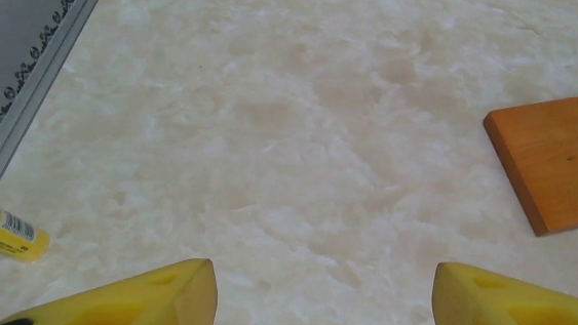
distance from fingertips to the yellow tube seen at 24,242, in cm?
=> 30.6
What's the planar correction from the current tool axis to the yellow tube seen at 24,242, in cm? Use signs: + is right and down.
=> -22.4, 13.2
